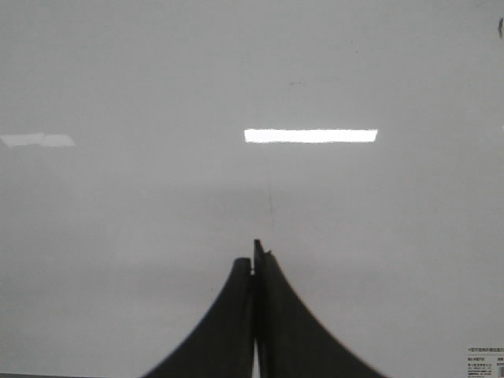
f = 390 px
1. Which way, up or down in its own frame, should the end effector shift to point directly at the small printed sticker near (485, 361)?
down
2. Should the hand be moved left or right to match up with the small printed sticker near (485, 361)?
right
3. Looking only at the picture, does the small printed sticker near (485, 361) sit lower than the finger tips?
yes
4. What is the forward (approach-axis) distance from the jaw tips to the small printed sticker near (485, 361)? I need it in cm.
14.8 cm
